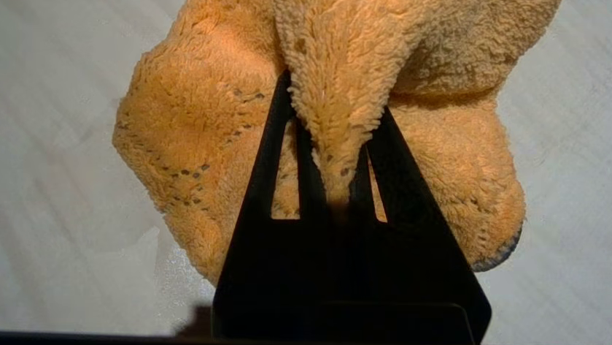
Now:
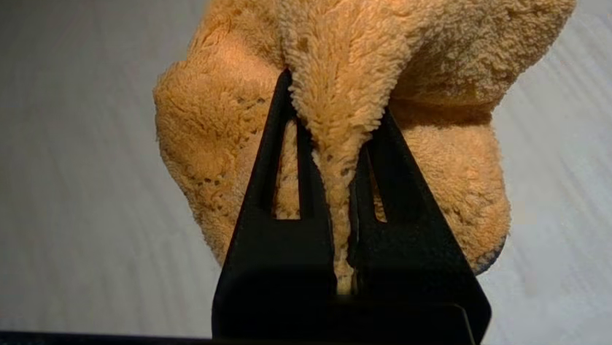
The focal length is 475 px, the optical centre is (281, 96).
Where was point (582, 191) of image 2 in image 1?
hidden
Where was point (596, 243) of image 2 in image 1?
hidden
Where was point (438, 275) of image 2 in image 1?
on the gripper
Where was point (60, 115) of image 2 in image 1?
out of view
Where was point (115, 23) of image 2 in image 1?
out of view
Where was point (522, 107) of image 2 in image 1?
hidden
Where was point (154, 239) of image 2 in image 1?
out of view
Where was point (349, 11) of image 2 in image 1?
moved
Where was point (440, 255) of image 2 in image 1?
on the gripper
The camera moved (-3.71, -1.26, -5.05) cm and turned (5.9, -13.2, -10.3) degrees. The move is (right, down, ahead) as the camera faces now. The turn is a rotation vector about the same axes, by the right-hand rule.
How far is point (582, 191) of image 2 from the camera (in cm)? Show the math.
Match in image 1: hidden, so can't triangulate
Depth ≈ 25.0 cm
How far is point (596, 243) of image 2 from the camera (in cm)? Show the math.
Match in image 1: hidden, so can't triangulate
Depth ≈ 23.8 cm
